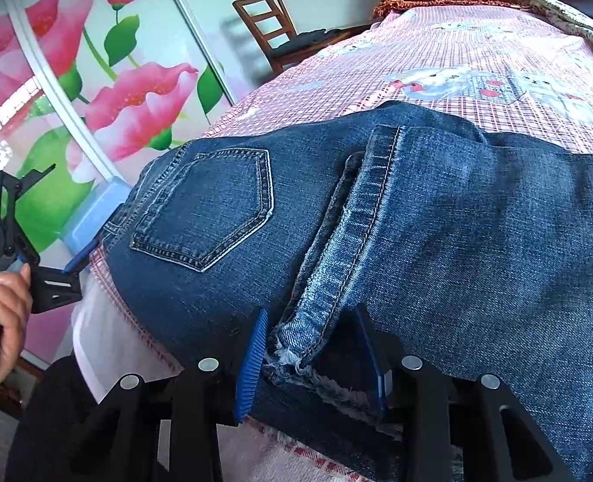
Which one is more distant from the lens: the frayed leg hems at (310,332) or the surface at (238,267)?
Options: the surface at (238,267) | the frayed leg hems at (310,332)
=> the surface at (238,267)
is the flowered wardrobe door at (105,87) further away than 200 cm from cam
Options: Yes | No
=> No
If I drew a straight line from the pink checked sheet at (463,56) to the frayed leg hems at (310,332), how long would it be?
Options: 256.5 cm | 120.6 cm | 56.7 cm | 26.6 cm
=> 56.7 cm
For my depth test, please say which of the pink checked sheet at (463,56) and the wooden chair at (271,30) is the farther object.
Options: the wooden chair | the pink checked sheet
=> the wooden chair
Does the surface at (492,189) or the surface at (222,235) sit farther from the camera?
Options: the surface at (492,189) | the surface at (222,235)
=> the surface at (222,235)
